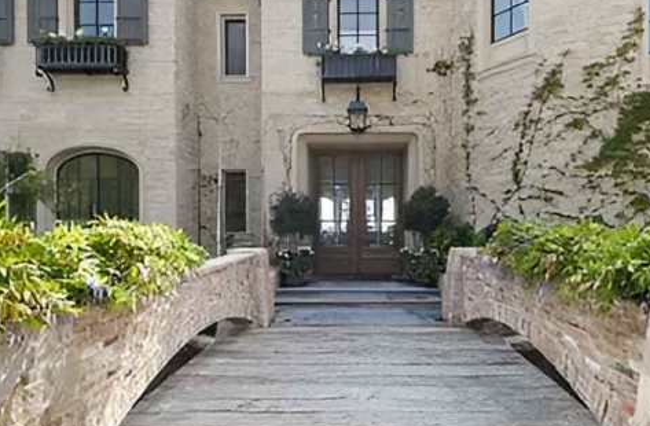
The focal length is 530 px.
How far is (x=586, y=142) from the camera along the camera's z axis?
7522mm

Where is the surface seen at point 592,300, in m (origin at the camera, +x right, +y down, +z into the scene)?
(1.42, 0.46, 2.74)

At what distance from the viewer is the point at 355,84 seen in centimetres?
931

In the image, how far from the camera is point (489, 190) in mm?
8383

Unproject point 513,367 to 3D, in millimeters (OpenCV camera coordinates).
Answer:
(1593, 1307, 4406)

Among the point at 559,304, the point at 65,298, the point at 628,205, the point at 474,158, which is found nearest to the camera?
the point at 65,298

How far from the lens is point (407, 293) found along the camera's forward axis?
25.3ft

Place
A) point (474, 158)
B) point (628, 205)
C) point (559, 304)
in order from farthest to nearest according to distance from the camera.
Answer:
point (474, 158) > point (628, 205) > point (559, 304)

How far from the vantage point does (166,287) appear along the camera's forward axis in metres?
3.36

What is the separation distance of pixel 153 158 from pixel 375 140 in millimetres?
3824

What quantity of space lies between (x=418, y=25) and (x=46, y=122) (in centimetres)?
656

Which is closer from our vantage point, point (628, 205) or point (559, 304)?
point (559, 304)

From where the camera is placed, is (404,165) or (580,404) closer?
(580,404)

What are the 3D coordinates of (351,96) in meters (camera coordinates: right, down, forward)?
(0.46, -2.03, 9.37)

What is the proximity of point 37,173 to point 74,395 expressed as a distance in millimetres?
7227

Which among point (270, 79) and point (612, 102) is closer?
point (612, 102)

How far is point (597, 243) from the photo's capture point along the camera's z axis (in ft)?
10.0

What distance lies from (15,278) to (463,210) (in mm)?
7740

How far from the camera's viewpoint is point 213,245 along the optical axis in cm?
998

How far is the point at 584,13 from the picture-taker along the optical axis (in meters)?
7.46

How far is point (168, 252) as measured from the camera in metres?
3.53

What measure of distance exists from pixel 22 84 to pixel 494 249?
830 centimetres

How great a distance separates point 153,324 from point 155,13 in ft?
23.8
